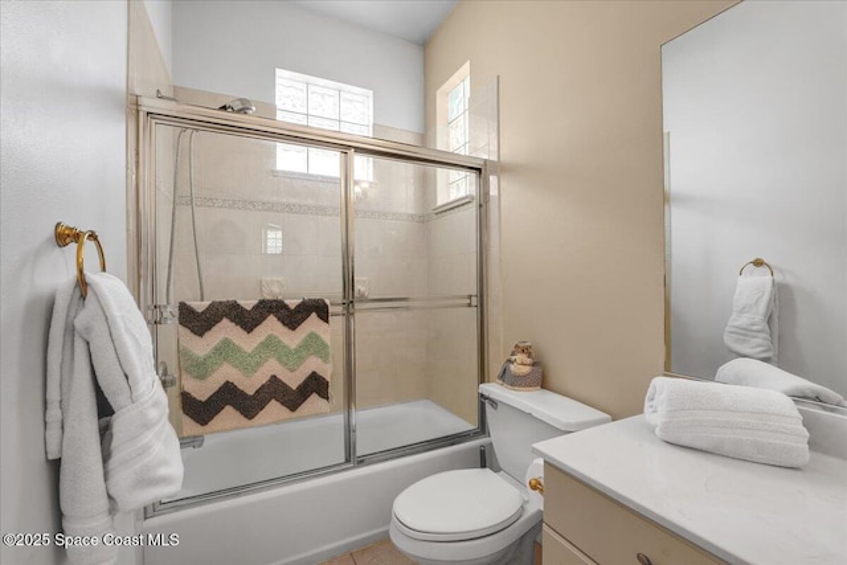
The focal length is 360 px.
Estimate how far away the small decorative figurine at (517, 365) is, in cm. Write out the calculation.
Edges: (520, 341), (520, 390)
Actual size ~ 21.2 cm
Size in the image = 390 - 341 = 49 px
Depth = focal length * actual size / size in the image = 360 * 21.2 / 49 = 155.8 cm
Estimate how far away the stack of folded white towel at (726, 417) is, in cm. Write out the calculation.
Edges: (644, 407), (809, 433)
Actual size ~ 36.3 cm
Size in the image = sqrt((809 - 644)**2 + (433 - 407)**2) = 167 px
Depth = focal length * actual size / size in the image = 360 * 36.3 / 167 = 78.3 cm
